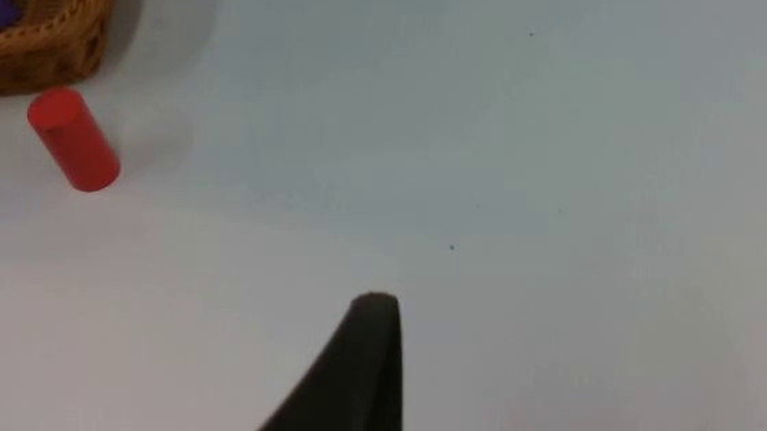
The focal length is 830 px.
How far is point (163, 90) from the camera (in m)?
0.51
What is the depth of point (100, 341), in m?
0.40
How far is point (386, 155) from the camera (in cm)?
47.2
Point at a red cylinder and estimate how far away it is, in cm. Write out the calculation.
Position in the image: (76, 138)
Edge pixels: (43, 92), (107, 186)
Size in pixels = √((107 - 43)² + (186 - 92)²) = 114 px
Real size ≈ 6.2 cm
Depth = focal length × real size / size in pixels = 830 × 6.2 / 114 = 45.1 cm
